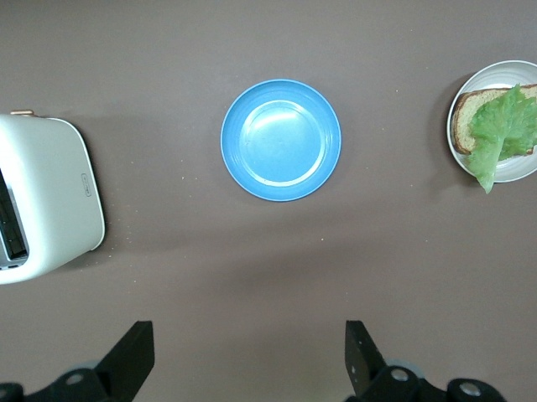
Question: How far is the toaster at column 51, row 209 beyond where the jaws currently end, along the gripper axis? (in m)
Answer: 0.274 metres

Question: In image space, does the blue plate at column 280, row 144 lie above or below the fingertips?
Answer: above

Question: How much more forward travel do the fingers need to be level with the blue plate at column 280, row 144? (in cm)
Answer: 40.4 centimetres

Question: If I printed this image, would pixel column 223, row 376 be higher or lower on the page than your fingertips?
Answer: lower

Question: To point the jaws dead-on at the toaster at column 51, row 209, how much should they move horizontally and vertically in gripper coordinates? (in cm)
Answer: left: 28.7 centimetres, up: 3.1 centimetres

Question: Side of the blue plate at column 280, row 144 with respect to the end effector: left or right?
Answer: right

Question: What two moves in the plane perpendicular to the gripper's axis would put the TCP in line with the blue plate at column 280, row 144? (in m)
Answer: right: 0.026 metres, up: 0.130 metres

